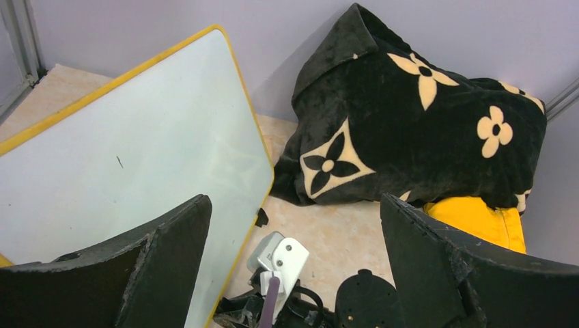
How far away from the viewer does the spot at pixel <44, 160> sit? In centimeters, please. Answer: Around 19 centimeters.
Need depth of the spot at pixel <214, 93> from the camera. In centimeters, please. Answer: The spot at pixel <214, 93> sits about 37 centimeters away.
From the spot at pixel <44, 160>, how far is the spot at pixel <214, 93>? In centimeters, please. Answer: Roughly 21 centimeters.
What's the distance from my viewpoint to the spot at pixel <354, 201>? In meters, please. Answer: Somewhere near 0.60 meters.
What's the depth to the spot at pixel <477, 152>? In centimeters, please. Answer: About 58 centimeters from the camera.
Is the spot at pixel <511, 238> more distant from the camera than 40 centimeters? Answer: Yes.
